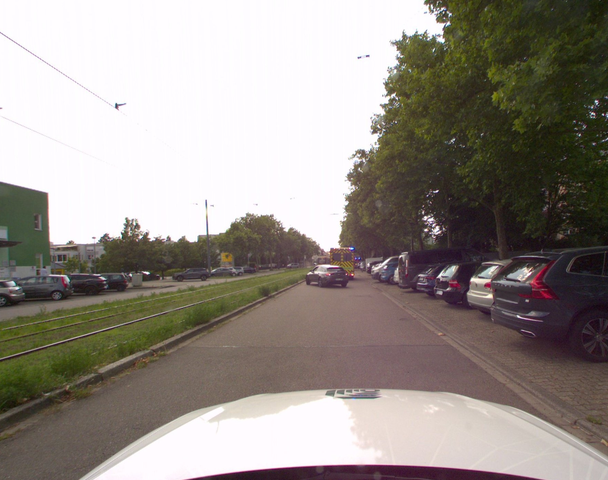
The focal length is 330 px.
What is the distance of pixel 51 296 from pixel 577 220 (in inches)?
1383

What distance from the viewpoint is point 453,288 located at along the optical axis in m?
9.58

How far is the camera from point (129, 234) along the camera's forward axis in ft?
152

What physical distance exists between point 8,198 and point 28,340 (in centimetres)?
3267

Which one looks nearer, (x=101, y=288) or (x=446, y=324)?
(x=446, y=324)

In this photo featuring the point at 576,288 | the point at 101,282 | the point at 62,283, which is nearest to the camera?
the point at 576,288

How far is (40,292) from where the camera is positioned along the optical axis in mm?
22179

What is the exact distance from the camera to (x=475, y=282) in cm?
794

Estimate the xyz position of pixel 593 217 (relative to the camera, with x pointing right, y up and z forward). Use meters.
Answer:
(20.93, 1.65, 21.68)

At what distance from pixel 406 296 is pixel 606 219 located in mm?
18960

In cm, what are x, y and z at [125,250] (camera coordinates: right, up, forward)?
(-2074, -138, 4296)

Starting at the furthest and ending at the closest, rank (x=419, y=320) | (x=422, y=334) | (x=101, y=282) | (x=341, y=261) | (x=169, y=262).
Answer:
1. (x=169, y=262)
2. (x=341, y=261)
3. (x=101, y=282)
4. (x=419, y=320)
5. (x=422, y=334)

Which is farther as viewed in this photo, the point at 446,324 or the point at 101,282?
the point at 101,282

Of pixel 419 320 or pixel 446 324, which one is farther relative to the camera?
pixel 419 320

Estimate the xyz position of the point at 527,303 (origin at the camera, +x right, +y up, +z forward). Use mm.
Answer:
(3374, -934, 4566)

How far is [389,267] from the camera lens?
22161mm

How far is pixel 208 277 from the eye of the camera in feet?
140

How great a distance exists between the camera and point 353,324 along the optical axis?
8.25 m

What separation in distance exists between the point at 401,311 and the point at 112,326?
821 cm

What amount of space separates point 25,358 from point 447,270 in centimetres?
1073

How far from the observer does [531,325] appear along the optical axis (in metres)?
4.44

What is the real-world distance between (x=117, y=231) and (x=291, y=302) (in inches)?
1532

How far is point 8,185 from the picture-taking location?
1323 inches
